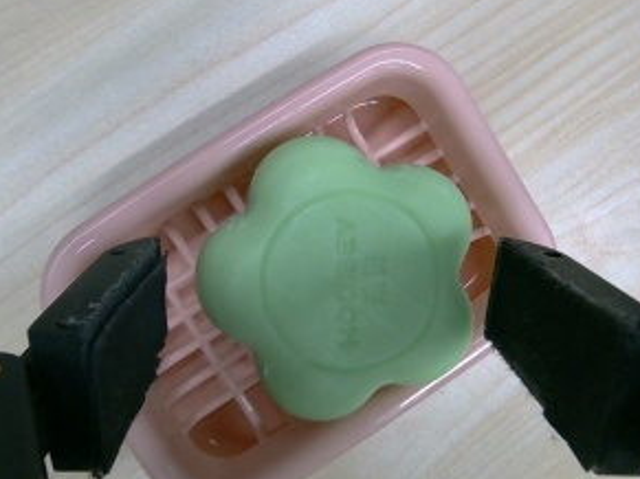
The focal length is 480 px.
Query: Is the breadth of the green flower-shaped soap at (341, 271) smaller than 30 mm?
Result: Nope
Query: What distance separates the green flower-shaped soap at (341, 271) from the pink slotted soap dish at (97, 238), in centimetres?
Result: 6.3 cm
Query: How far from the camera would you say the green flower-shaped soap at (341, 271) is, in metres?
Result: 0.102 m
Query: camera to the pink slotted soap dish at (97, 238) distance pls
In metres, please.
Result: 0.121 m
